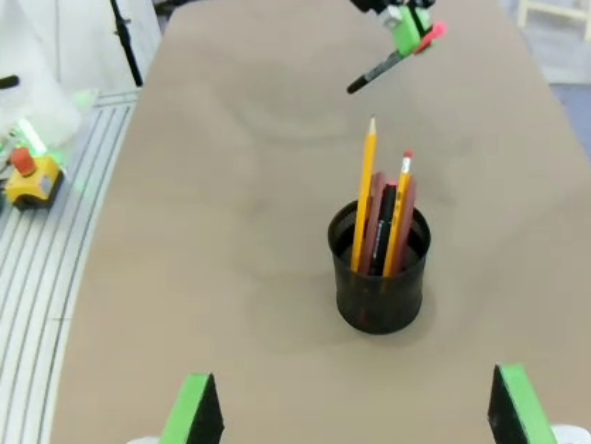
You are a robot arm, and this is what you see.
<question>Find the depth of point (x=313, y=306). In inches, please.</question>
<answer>about 19.1 inches</answer>
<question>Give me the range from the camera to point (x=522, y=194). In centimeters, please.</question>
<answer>about 53.8 centimeters</answer>
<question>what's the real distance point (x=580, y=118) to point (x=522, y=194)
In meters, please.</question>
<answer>about 1.823 meters</answer>
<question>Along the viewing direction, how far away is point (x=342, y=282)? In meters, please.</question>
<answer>about 0.423 meters</answer>
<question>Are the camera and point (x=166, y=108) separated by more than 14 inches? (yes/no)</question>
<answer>yes</answer>
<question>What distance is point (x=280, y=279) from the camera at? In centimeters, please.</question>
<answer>about 50.9 centimeters</answer>
